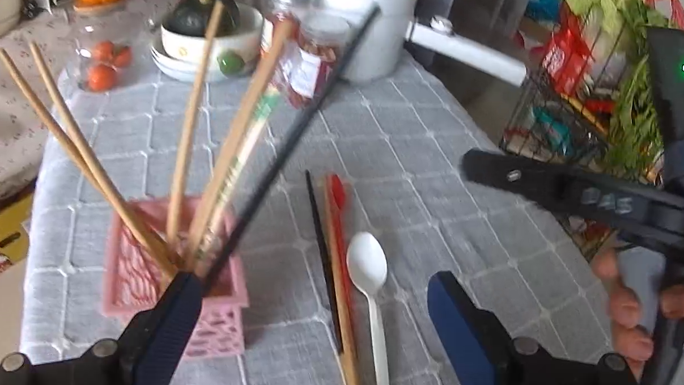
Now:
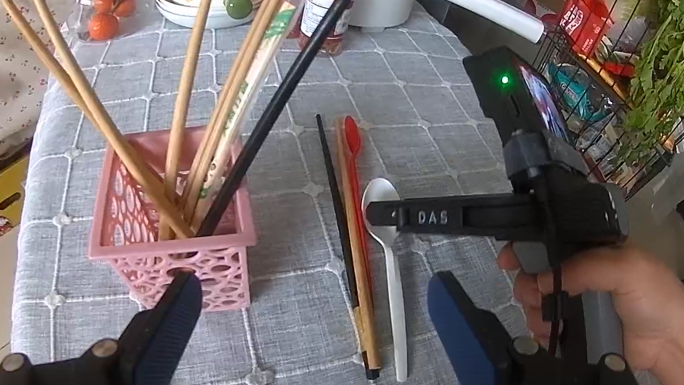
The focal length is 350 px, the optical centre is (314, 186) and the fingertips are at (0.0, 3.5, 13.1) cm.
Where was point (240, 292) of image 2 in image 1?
[235, 341]
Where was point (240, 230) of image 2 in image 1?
[234, 291]
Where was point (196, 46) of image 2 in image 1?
[195, 110]
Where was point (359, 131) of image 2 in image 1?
[344, 187]
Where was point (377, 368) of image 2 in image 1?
out of view
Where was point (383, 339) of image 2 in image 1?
[368, 382]
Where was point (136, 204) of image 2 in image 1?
[139, 261]
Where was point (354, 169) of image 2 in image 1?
[340, 224]
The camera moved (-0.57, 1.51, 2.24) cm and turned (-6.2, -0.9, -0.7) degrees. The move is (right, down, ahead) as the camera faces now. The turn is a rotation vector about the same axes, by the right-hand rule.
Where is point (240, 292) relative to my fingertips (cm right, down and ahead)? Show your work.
Same point in image 1: (235, 341)
Lens distortion: too large to triangulate
Depth by eye: about 19.8 cm
Right of the camera: about -4.4 cm
Down from the camera: about 6.3 cm
From the fingertips = (right, down, depth) - fingertips = (-4.4, 6.3, 19.8) - (0.0, 3.5, 13.1) = (-4.4, 2.8, 6.7) cm
Between the fingers? no
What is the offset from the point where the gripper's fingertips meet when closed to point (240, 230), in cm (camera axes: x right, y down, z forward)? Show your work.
Same point in image 1: (234, 291)
Lens distortion: too large to triangulate
Depth by eye: about 15.0 cm
Right of the camera = (x - centre x) * depth / focal length = (240 - 314) * 15.0 / 350 = -3.2 cm
Down from the camera = (y - centre y) * depth / focal length = (230 - 186) * 15.0 / 350 = 1.9 cm
From the fingertips = (right, down, depth) - fingertips = (-3.2, 1.9, 15.0) - (0.0, 3.5, 13.1) = (-3.2, -1.6, 1.9) cm
Between the fingers? no
